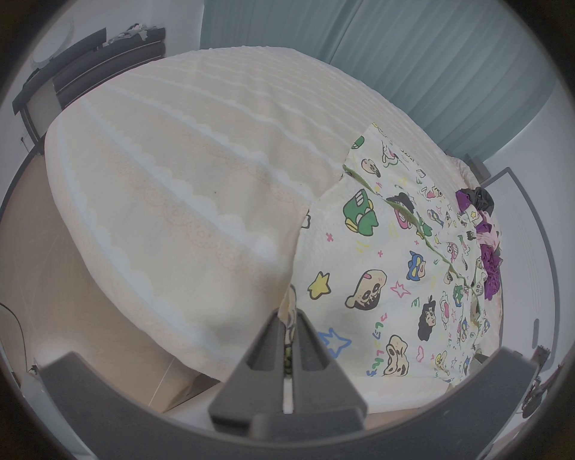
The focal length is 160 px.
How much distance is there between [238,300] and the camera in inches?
3.98

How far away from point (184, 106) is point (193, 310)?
26.0cm

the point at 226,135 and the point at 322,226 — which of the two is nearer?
the point at 322,226

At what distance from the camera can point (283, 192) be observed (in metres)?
0.15

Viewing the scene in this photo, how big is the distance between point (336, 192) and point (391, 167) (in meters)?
0.17

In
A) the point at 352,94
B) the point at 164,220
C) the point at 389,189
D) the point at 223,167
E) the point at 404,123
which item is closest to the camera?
the point at 164,220

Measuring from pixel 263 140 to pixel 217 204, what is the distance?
10.5cm

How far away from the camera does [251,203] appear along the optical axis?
0.13 metres

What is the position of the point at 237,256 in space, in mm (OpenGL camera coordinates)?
(-36, -20, -112)

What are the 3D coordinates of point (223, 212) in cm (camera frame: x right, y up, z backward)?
(-5.2, 1.4, -12.2)

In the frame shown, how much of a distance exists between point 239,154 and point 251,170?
0.03 metres

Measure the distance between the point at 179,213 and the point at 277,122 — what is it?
0.18 metres

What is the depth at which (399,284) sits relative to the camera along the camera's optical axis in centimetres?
14.3

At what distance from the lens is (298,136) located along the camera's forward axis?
7.84 inches

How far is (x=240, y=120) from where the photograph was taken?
17.9 cm

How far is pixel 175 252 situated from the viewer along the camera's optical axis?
9.9 cm

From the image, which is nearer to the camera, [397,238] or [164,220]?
[164,220]

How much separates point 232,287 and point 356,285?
0.10 m

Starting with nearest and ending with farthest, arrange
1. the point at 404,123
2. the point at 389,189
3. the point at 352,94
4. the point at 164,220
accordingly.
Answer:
the point at 164,220 → the point at 389,189 → the point at 352,94 → the point at 404,123

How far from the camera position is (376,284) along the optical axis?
0.14 metres

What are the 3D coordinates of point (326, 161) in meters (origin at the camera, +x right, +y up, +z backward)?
(0.052, 0.089, -0.191)

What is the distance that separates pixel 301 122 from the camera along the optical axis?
0.716ft

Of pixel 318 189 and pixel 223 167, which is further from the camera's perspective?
pixel 318 189
